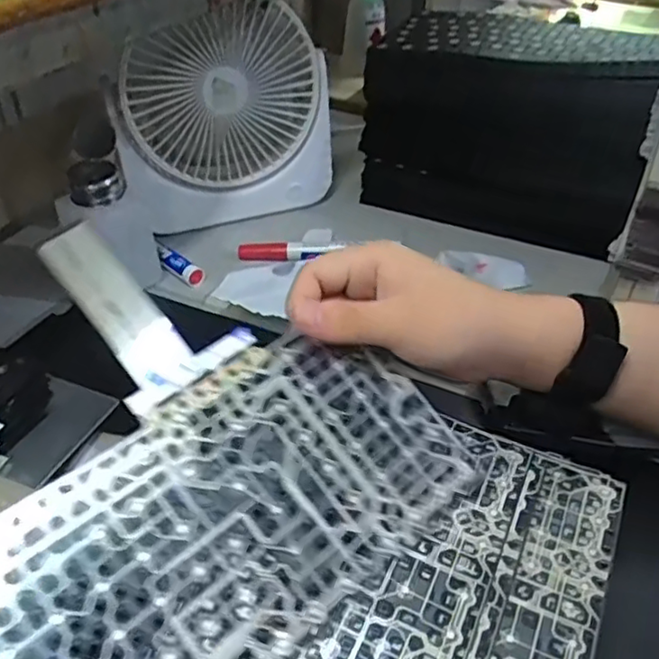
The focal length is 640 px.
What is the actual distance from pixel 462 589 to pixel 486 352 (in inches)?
4.65

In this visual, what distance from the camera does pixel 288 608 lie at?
0.889 ft

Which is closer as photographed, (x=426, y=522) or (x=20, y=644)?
(x=20, y=644)

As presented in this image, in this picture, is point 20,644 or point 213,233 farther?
point 213,233

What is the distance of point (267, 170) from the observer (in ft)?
1.930

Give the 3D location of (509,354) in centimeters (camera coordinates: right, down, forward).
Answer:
(9.6, 1.3, 33.6)

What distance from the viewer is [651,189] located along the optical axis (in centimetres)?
40.5

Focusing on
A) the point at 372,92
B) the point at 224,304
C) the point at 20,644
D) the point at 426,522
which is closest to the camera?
the point at 20,644

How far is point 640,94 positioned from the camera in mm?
483

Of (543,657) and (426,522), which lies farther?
(426,522)

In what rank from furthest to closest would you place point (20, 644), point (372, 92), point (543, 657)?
point (372, 92), point (543, 657), point (20, 644)

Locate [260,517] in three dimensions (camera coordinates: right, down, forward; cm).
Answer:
(-3.1, 8.5, 28.7)

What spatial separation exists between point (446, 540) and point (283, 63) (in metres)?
0.417

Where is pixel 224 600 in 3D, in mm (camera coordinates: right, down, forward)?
(-44, 113, 265)

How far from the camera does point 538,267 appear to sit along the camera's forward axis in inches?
23.29

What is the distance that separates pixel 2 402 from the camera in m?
0.403

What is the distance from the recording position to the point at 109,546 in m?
0.264

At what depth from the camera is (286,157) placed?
58.7cm

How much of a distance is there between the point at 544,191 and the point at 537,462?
287 mm

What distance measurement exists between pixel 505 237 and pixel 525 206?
3.5 centimetres

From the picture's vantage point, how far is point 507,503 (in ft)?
1.048

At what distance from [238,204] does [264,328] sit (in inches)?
6.26

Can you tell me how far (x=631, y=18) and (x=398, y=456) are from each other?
1.700 meters
